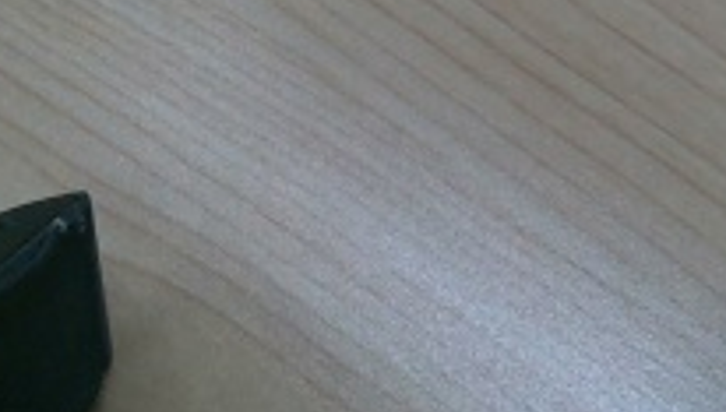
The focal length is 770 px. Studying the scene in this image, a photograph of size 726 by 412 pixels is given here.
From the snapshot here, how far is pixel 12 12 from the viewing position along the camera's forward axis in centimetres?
12.5

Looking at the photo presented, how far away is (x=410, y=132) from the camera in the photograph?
0.112 m

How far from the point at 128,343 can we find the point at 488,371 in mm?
46

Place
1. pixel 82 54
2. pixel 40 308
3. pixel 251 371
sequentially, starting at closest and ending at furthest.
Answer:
pixel 40 308 < pixel 251 371 < pixel 82 54

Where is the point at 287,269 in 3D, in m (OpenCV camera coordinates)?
(-0.010, 0.008, 0.104)

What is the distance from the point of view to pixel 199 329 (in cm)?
10.2

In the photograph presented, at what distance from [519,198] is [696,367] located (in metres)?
0.031

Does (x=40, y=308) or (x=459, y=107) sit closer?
(x=40, y=308)

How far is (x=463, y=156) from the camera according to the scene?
109 millimetres

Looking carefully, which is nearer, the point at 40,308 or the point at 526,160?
the point at 40,308

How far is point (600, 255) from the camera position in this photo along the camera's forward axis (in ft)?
0.335

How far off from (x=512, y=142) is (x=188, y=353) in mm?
53

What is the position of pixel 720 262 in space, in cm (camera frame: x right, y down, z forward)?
(4.8, 0.8, 10.0)

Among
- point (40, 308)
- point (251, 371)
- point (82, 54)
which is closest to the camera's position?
point (40, 308)

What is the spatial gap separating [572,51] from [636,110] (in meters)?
0.014

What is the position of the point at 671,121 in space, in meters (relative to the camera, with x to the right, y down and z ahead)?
(0.045, -0.012, 0.109)

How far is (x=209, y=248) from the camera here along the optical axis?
0.106m

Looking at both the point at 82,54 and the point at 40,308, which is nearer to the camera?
the point at 40,308

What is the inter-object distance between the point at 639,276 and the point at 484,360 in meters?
0.024

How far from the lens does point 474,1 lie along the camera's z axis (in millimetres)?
120

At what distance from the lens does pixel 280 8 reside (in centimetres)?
12.2

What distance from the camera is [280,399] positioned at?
0.097 m

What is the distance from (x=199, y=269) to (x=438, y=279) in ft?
0.105
